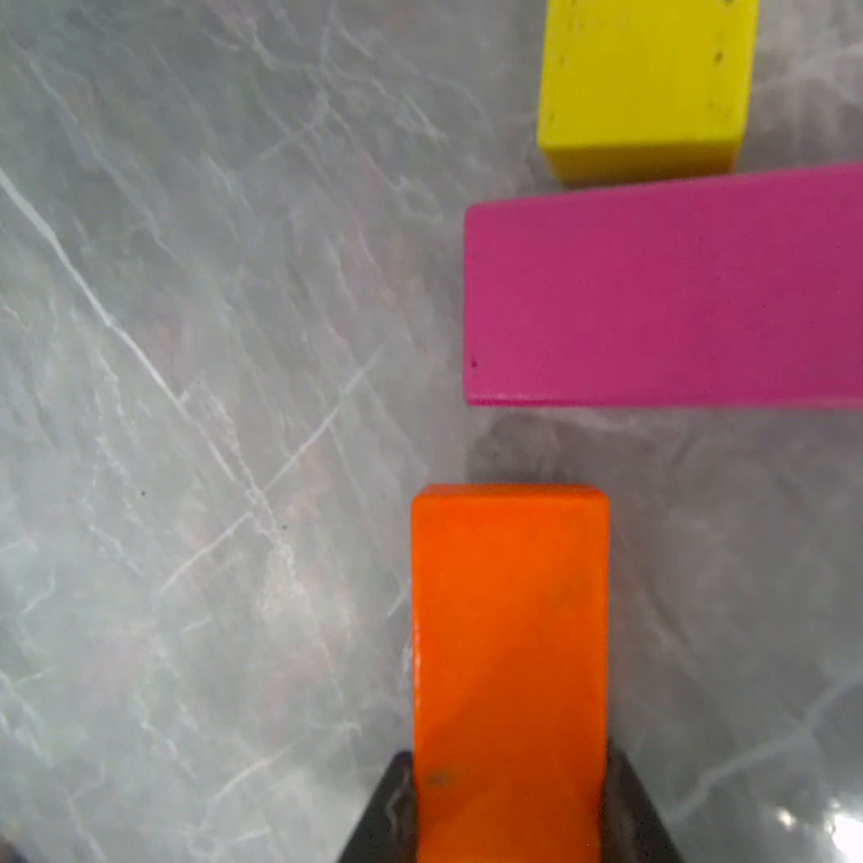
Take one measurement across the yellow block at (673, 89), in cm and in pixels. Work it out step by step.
Real span ≈ 2.6 cm
Edges: (541, 89), (750, 89)
Span in pixels = 750 − 541 = 209 px
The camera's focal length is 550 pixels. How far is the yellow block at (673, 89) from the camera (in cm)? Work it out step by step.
Depth = focal length × real span ÷ span in pixels = 550 × 2.6 ÷ 209 = 6.8 cm
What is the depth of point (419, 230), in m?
0.093
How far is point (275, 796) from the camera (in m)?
0.109
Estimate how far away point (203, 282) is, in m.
0.106
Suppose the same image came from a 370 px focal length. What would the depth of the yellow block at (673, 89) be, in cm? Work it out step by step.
Depth = focal length × real span ÷ span in pixels = 370 × 2.6 ÷ 209 = 4.6 cm
